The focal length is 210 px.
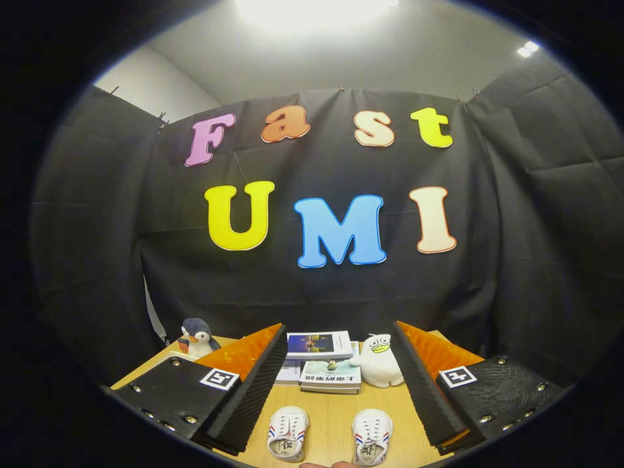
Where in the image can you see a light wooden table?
[329, 422]

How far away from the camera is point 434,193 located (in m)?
0.751

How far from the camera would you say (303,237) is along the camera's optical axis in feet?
2.729

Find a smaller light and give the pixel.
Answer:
[526,52]

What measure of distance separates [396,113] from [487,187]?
1.856 feet

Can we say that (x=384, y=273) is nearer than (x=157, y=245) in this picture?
Yes

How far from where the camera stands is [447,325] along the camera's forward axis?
708 millimetres

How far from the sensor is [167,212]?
91.6 centimetres

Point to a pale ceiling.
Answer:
(334, 58)

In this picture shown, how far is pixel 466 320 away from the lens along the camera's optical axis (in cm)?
67.4

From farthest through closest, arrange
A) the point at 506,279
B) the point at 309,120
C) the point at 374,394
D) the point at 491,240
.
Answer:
the point at 309,120, the point at 491,240, the point at 506,279, the point at 374,394

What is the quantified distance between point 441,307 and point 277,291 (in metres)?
0.694

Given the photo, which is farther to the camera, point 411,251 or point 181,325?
point 181,325

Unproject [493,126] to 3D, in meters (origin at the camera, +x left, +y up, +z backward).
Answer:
(-0.797, 0.596, -0.582)

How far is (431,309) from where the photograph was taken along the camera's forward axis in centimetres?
74.0

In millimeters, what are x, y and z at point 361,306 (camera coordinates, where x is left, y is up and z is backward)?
(-193, -337, -802)

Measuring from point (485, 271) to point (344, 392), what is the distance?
780 mm

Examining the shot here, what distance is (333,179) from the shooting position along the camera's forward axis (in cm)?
81.8

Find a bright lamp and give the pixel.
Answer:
[314,8]

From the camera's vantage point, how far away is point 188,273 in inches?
35.36

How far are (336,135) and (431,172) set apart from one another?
1.449 ft
